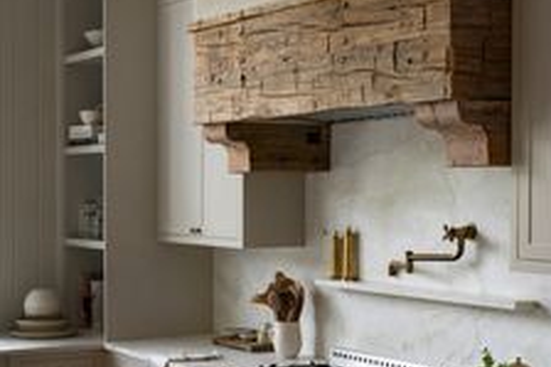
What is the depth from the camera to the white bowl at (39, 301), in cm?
589.8
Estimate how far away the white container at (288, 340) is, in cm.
498.0
